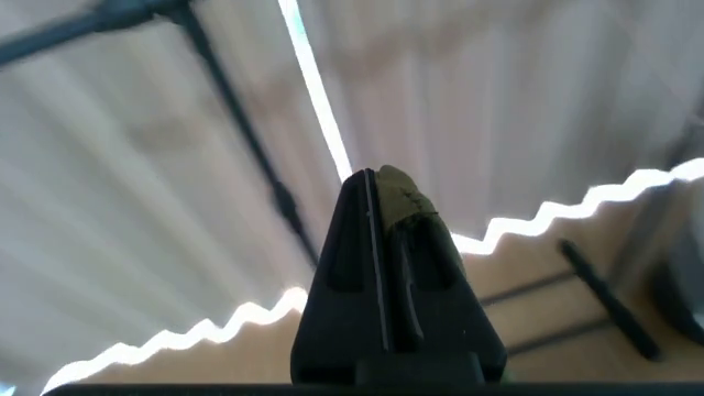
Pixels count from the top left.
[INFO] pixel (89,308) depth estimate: 1076 mm.
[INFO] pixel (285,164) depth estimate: 871 mm.
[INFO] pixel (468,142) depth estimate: 923 mm.
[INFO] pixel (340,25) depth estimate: 662 mm.
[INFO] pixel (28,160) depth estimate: 712 mm.
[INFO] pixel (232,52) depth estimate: 667 mm.
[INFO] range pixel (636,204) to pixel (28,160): 1740 mm.
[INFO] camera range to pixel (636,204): 1239 mm.
